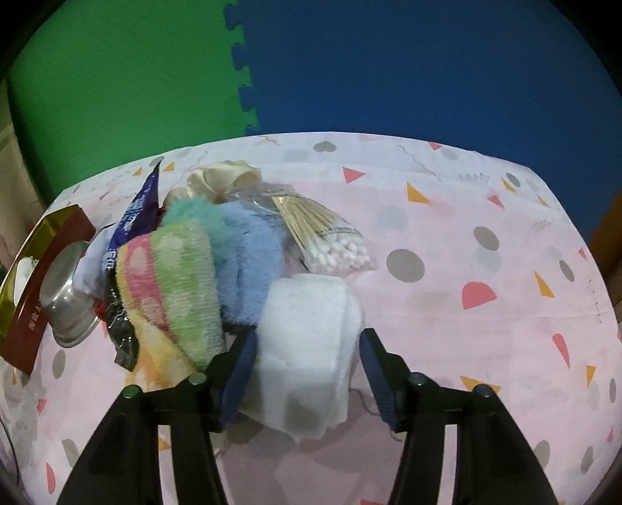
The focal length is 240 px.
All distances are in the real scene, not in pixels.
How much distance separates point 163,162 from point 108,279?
0.964ft

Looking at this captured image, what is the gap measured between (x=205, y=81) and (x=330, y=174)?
0.27m

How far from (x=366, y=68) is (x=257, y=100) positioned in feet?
0.57

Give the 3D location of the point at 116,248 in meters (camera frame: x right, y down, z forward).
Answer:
(-0.136, -0.014, 0.129)

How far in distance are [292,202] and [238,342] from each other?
0.403 feet

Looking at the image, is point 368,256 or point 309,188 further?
point 309,188

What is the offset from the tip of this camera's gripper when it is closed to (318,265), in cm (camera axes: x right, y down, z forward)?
(0.6, -3.8, 2.3)

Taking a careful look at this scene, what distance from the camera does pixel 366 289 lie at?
0.16m

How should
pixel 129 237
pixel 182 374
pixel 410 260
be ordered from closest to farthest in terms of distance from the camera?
pixel 182 374 → pixel 129 237 → pixel 410 260

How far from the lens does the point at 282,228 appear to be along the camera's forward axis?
0.17 meters

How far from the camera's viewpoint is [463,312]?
0.476 ft

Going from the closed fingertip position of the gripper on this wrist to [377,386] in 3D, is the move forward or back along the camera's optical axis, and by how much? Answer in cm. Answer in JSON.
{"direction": "back", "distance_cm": 4.4}

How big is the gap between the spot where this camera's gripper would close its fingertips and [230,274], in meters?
0.06

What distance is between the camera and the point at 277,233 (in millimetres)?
170

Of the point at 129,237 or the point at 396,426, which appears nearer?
the point at 396,426

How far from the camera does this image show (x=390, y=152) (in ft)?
0.93

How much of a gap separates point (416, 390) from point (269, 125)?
15.55 inches

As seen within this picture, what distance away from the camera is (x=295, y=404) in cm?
9.6

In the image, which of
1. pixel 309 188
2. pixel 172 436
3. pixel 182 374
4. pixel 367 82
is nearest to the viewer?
pixel 172 436

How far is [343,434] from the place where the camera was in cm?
10.8

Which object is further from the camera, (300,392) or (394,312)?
(394,312)

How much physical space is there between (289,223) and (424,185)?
6.72 inches

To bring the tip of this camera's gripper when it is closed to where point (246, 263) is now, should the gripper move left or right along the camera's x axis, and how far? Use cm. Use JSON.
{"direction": "left", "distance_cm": 3.9}

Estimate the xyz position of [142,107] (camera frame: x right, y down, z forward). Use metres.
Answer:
(-0.302, -0.295, 0.282)

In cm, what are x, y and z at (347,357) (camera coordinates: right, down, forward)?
(1.9, 4.3, 10.8)

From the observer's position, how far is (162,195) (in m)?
0.26

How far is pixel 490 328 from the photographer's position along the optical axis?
0.14 metres
